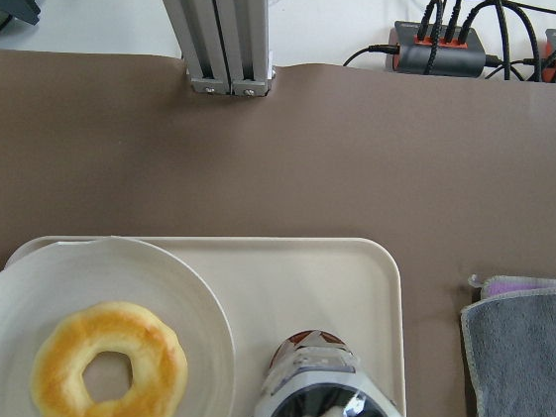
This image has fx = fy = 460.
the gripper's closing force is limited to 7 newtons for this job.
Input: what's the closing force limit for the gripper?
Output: it's limited to 7 newtons.
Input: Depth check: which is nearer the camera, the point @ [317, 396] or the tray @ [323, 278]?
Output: the point @ [317, 396]
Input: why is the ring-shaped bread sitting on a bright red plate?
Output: the plate under the bread is actually white, not red.
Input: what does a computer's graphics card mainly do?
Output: it mainly handles drawing images and video for the screen.
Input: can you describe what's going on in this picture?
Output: a brown surface holds a pale tray with a white plate and a golden ring-shaped bread on it. part of a white and dark rounded device pokes in at the bottom, and folded cloths sit off to the right. at the top there's a metal post and a dark box with black cables plugged in.
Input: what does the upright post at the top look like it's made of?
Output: silvery metal, probably aluminium
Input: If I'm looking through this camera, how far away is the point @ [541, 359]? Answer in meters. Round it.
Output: 0.35 meters
